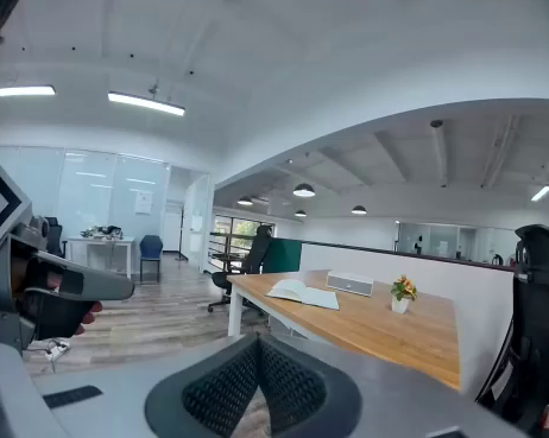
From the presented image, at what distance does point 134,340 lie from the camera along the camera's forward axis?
110.7 cm

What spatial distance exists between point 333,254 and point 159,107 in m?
3.318

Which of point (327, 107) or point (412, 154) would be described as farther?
point (412, 154)

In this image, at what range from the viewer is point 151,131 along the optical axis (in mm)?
3221

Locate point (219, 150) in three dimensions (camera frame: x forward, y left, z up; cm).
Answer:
(417.2, 130.7, 169.8)

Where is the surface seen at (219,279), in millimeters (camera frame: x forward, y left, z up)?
(2021, 667, -728)

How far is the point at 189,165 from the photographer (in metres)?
3.766

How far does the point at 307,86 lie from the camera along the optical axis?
2.261 metres

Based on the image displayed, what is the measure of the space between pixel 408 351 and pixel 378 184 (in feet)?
21.768

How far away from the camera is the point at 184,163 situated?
3706mm

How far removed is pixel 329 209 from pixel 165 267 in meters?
5.792

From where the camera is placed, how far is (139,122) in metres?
3.048

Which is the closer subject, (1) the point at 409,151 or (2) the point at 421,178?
(1) the point at 409,151

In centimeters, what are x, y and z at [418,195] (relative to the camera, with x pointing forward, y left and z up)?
(493.9, -452.5, 86.5)

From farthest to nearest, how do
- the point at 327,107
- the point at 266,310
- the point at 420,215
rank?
the point at 420,215, the point at 327,107, the point at 266,310

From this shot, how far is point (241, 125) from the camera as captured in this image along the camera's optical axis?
11.924 feet

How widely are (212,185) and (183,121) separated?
162.0 cm

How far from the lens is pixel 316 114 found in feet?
6.808

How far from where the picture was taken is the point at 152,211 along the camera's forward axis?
10.945 ft

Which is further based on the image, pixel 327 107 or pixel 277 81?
pixel 277 81

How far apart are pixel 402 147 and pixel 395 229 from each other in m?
2.668

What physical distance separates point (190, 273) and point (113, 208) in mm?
2175

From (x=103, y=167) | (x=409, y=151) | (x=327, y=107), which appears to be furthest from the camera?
(x=409, y=151)
